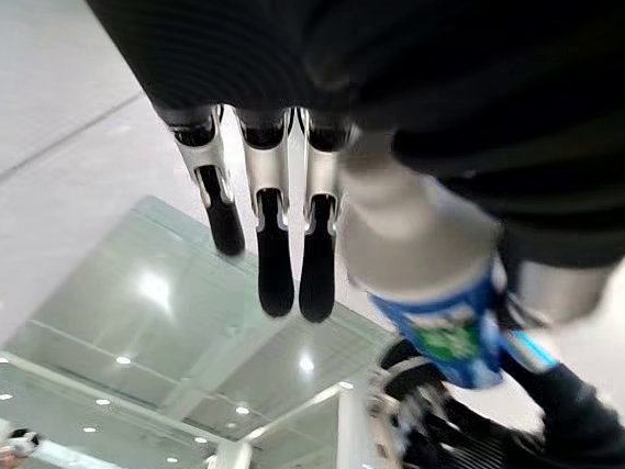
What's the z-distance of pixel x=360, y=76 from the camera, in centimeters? 5.9 cm
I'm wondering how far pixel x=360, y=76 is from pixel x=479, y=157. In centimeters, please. 2.3 cm
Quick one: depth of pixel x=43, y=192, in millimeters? 661 mm
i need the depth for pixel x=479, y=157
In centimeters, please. 5.7 cm
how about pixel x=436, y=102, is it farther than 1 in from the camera yes
